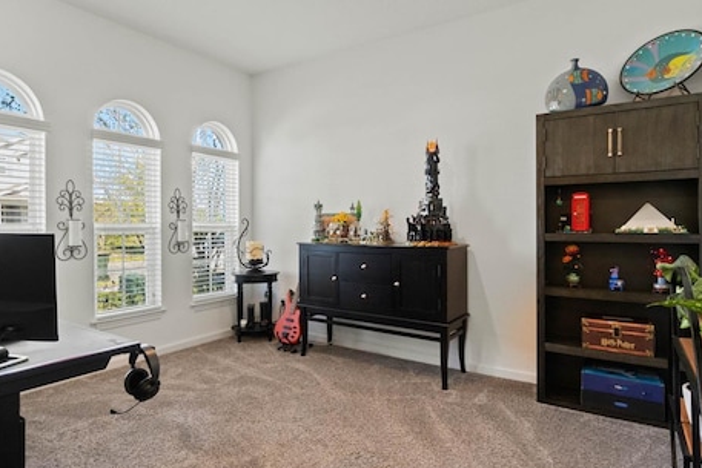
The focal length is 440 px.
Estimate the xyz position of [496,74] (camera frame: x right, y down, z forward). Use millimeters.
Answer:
(1183, -1300, 3576)

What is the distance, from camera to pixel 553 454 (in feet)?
7.87

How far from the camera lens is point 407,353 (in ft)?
13.2

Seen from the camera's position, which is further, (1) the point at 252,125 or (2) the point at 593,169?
(1) the point at 252,125

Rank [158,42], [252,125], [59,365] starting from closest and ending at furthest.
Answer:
[59,365] < [158,42] < [252,125]

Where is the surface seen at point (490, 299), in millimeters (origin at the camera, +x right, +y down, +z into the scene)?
(1142, 540, 3628)

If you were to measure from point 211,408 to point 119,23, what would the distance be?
10.9 feet

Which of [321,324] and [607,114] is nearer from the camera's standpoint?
[607,114]

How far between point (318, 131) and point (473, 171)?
1.71 metres

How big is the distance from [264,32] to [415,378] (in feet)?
10.9

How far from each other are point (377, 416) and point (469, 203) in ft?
6.13

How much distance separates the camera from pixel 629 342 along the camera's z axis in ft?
9.39

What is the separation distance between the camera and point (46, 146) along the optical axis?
331 centimetres

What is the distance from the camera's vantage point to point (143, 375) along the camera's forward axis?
66.8 inches

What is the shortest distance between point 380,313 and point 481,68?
2205 millimetres

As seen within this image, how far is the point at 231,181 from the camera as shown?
16.0 feet

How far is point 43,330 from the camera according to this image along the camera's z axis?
4.86 ft

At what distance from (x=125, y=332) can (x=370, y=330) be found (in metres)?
2.22

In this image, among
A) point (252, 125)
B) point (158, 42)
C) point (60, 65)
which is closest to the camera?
point (60, 65)

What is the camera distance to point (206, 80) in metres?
4.52

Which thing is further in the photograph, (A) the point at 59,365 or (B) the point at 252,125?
(B) the point at 252,125

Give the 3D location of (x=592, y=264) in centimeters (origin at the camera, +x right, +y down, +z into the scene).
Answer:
(175, 22, 323)

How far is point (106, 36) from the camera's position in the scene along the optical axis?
3.69 meters
